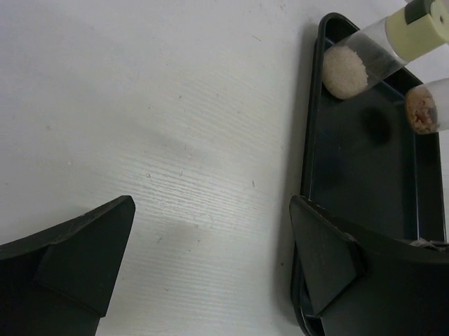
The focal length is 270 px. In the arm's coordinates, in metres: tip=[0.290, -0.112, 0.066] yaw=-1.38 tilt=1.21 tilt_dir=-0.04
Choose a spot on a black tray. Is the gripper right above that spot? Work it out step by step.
Black tray: at (372, 171)
Spot straight below the gripper: (173, 212)
Offset right in the image ≈ 0.247 m
Offset up in the image ≈ 0.060 m
Image right, in the arm's axes = (cos(yaw), sin(yaw)) = (cos(-1.38), sin(-1.38)) = (0.190, -0.982)
Image up, in the arm's axes = (-sin(yaw), cos(yaw)) = (0.982, 0.190)
Move = offset right × image right + offset up × image up = 0.247 × (0.190, -0.982) + 0.060 × (0.982, 0.190) = (0.106, -0.231) m
New position = tip + move = (0.290, -0.112) + (0.106, -0.231) = (0.396, -0.343) m
Distance to move = √(0.106² + (-0.231)²) = 0.254 m
Lined up (within 0.02 m)? 0.254 ≥ 0.02, so no
